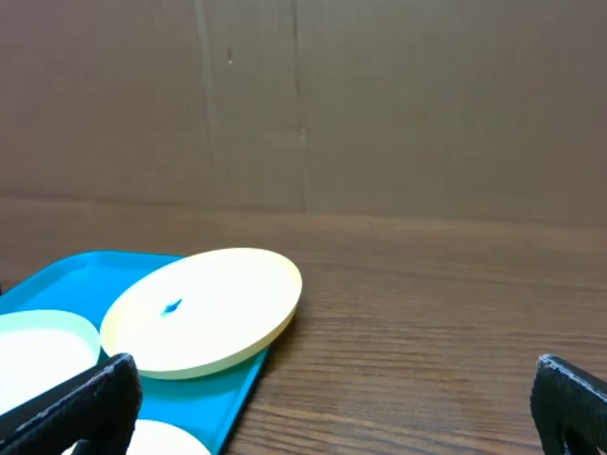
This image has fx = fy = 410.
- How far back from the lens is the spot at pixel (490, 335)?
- The spot at pixel (490, 335) sits about 368 millimetres away.
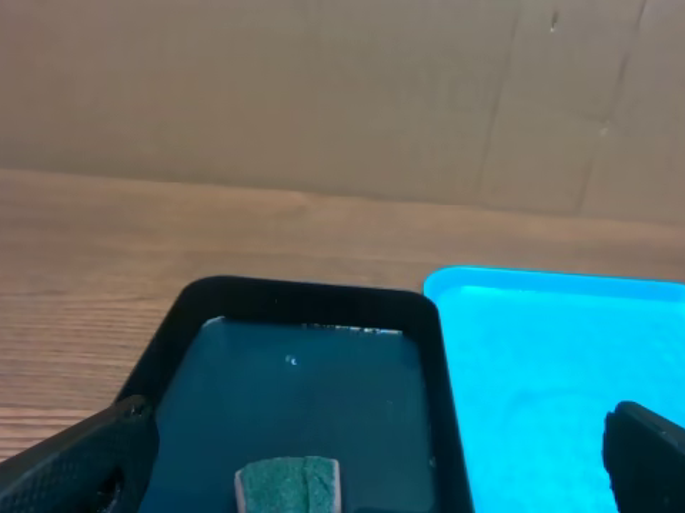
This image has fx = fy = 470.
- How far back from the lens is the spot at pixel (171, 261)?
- The spot at pixel (171, 261) sits about 455 millimetres away.
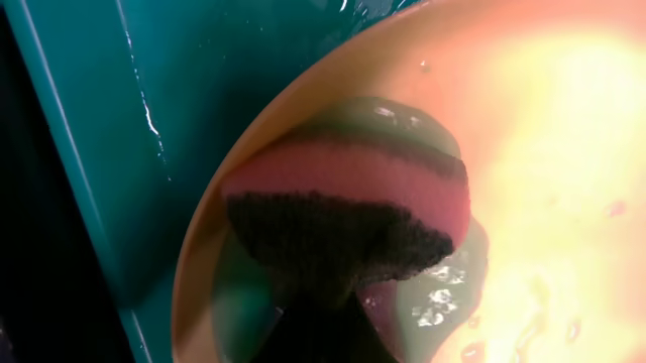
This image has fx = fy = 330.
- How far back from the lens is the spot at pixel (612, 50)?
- The spot at pixel (612, 50) sits about 78 millimetres away.
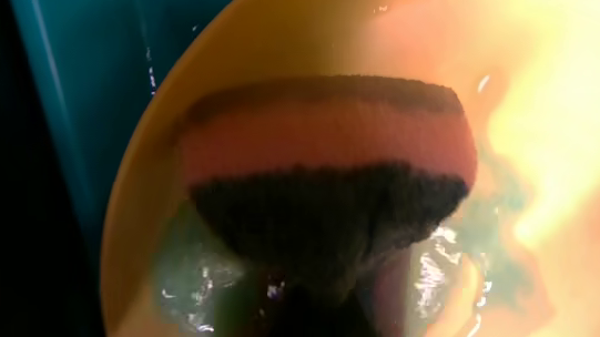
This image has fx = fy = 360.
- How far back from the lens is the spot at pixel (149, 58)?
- The spot at pixel (149, 58) sits about 76 millimetres away.
